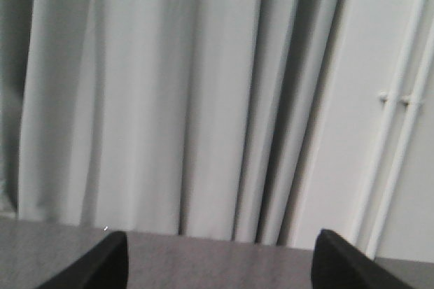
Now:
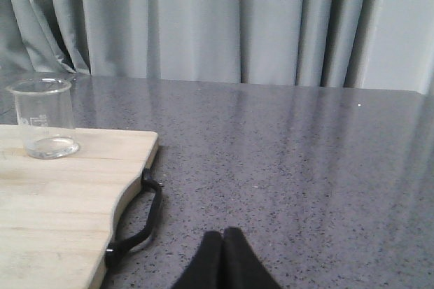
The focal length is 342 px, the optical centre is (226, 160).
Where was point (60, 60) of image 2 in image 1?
out of view
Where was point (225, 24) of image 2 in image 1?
[168, 181]
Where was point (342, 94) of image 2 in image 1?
[276, 259]
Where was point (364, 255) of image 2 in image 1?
out of view
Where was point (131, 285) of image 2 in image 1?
out of view
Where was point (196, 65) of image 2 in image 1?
[134, 214]
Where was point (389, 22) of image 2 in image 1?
[318, 193]
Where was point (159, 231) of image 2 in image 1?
out of view
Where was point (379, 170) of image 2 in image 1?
out of view
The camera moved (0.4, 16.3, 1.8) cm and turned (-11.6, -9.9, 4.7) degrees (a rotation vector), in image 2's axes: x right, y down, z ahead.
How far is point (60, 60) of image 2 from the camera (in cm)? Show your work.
In image 1: out of view, so can't triangulate
Depth by eye ≈ 67.0 cm
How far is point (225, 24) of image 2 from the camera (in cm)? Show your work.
In image 1: (168, 181)
Lens distortion: small
With the camera's turn undone = (168, 181) rotated by (11.6, 9.9, -4.7) degrees = (227, 114)
Shift in y = 114 - 24 = 90 px
Pixels from centre = 114 - 160 = -46 px
Depth = (focal length * move down - pixels from centre * move ahead) / shift = (342 * 16.3 - (-46) * 1.8) / 90 = (5574.6 - (-82.8)) / 90 = 5657.4 / 90 = 62.9 cm
